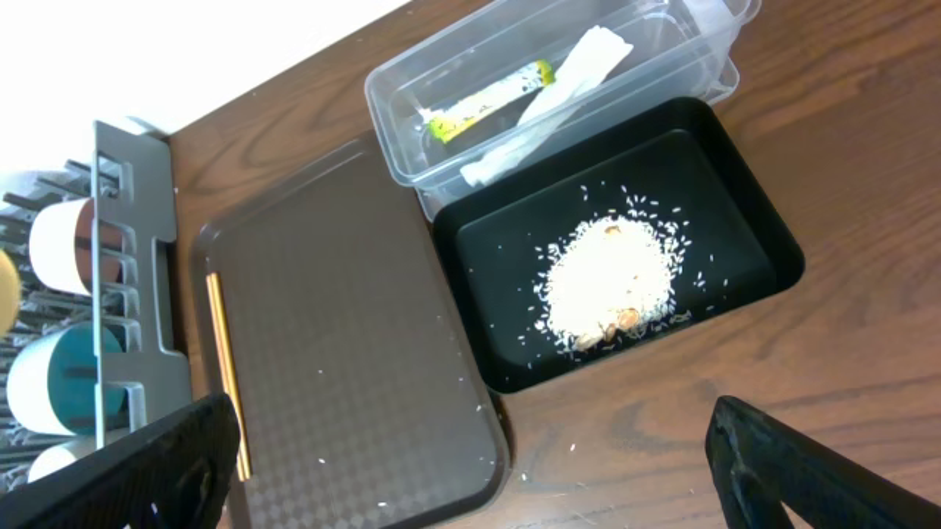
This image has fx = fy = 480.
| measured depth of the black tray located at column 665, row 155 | 44.5 cm |
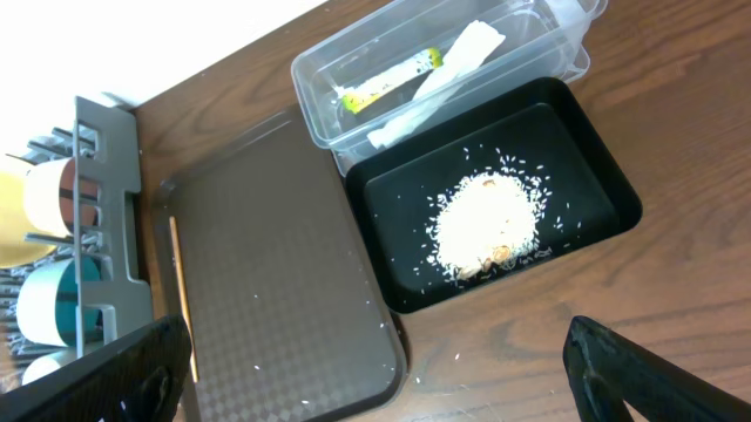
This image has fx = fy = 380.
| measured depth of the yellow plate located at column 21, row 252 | 54.9 cm |
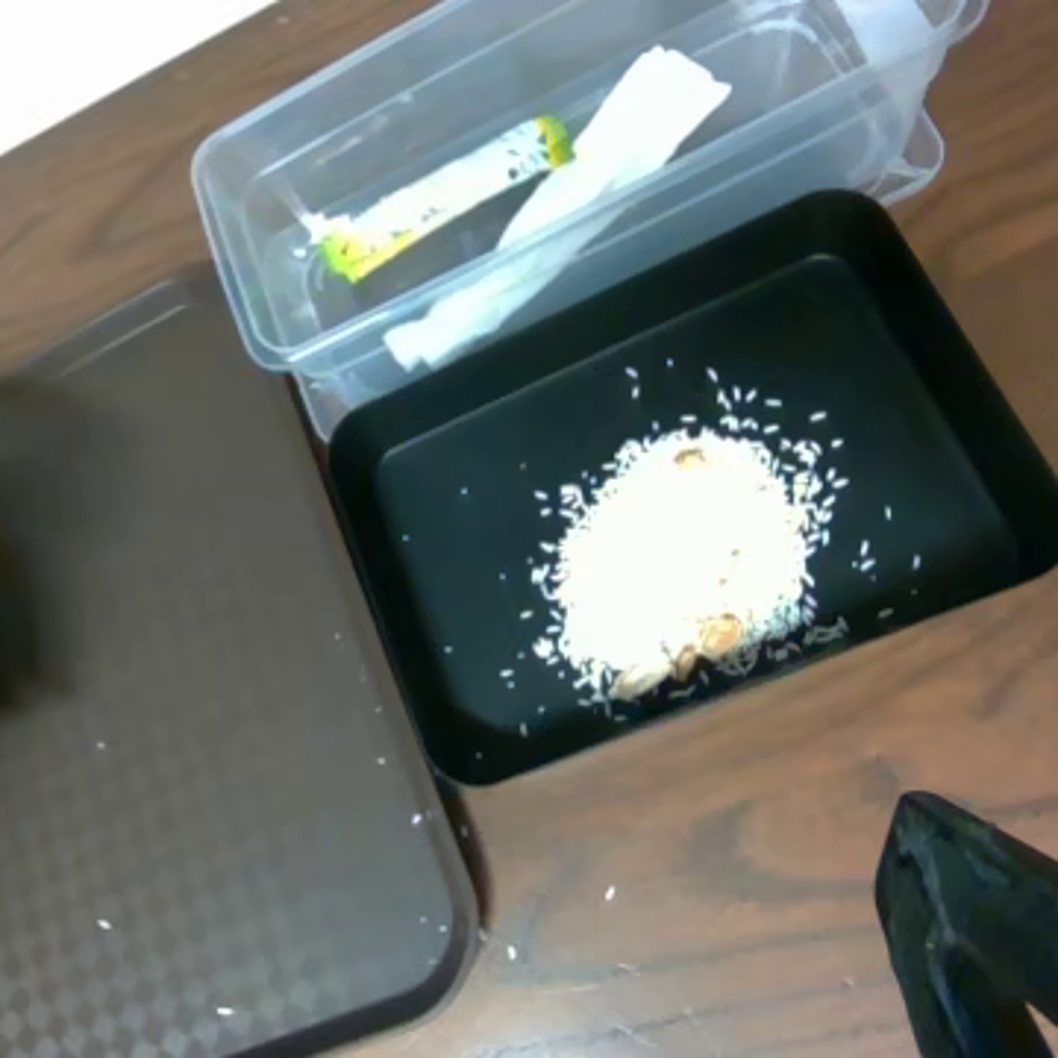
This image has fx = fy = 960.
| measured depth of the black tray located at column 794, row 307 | 44.2 cm |
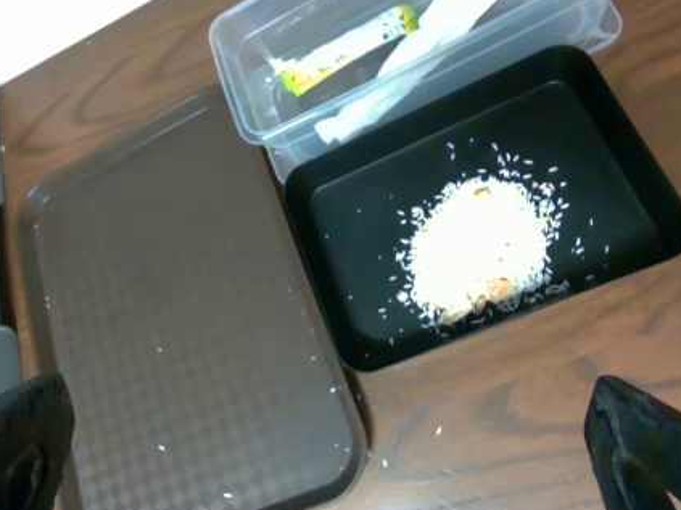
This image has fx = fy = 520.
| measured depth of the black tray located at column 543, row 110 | 44.1 cm |
